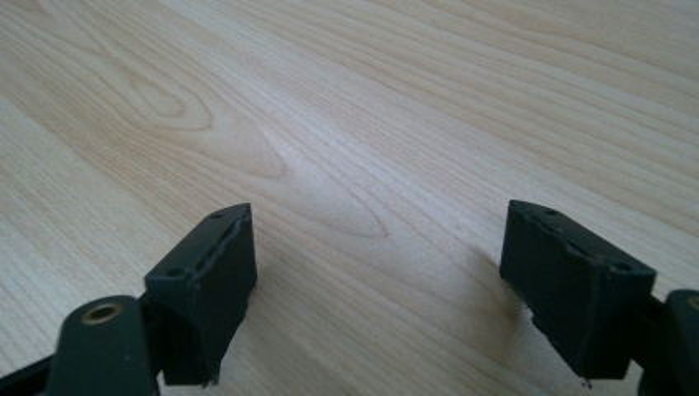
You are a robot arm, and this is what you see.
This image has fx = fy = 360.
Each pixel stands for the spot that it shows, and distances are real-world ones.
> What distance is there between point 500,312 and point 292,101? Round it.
10 cm.
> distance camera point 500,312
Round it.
10 cm.
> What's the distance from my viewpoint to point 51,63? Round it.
15 cm.
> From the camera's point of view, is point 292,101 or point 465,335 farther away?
Point 292,101.
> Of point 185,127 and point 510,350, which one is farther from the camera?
Point 185,127.
